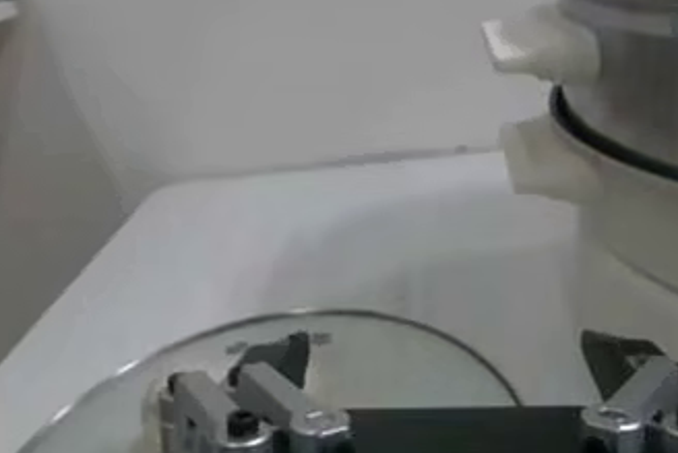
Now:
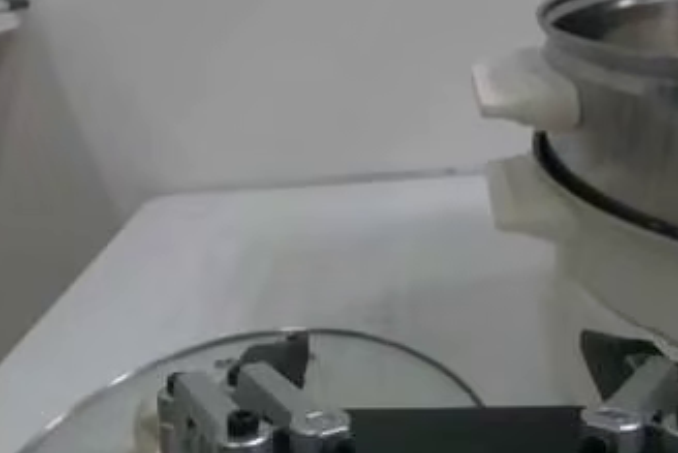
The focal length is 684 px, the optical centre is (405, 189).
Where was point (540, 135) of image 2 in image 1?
[557, 94]
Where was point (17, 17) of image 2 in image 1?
[15, 5]
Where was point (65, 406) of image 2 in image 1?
[73, 395]
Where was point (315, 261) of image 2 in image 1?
[326, 243]
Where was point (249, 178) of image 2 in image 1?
[257, 164]
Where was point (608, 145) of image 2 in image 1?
[630, 94]
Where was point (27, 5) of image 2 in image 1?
out of view
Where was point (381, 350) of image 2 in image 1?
[396, 329]
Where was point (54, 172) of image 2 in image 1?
[60, 164]
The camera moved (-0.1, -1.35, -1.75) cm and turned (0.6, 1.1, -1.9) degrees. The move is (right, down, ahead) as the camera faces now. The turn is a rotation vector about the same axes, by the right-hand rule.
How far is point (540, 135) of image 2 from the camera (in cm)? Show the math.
Same point in image 1: (557, 94)
Lens distortion: small
Corrected for the turn = (557, 94) rotated by (-0.6, -1.1, 1.9) degrees = (546, 107)
Shift in y = 107 - 135 = -28 px
Pixels from centre = 107 - 189 = -82 px
Depth = (focal length * move down - pixels from centre * move ahead) / shift = (684 * (-1.35) - (-82) * (-1.75)) / (-28) = (-923.4 - 143.5) / (-28) = -1066.9 / (-28) = 38.1 cm
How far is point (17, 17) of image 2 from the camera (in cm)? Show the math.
Same point in image 1: (15, 5)
Lens distortion: small
Corrected for the turn = (15, 5) rotated by (-0.6, -1.1, 1.9) degrees = (5, -2)
Shift in y = -2 - 17 = -19 px
Pixels from centre = -2 - 189 = -191 px
Depth = (focal length * move down - pixels from centre * move ahead) / shift = (684 * (-1.35) - (-191) * (-1.75)) / (-19) = (-923.4 - 334.25) / (-19) = -1257.65 / (-19) = 66.2 cm
